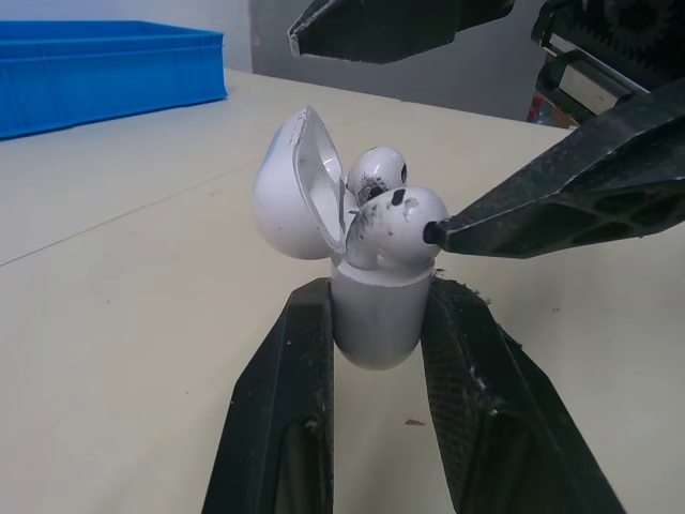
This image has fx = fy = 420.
Prompt: Work out how far the point at column 245, row 382 is from the camera's viewpoint.
Response: 6.5 cm

Prompt: How much more distant from the viewpoint is the point at column 101, row 314 than the point at column 439, row 438?
Response: 12.5 cm

Prompt: Checking: how far is the point at column 268, row 200 from my camera right now?
Response: 7.9 cm

Prompt: If I'm looking through this camera, how far away is the point at column 666, row 123?
Response: 6.5 cm

Prompt: Give me the depth of the point at column 510, row 224.
Response: 7.4 cm

Prompt: From this vantage point, how far off is the point at column 383, row 156?
Response: 9.0 cm

Prompt: How much distance lies between the point at column 666, row 123 and the point at column 245, row 382, point to point?
Response: 7.7 cm

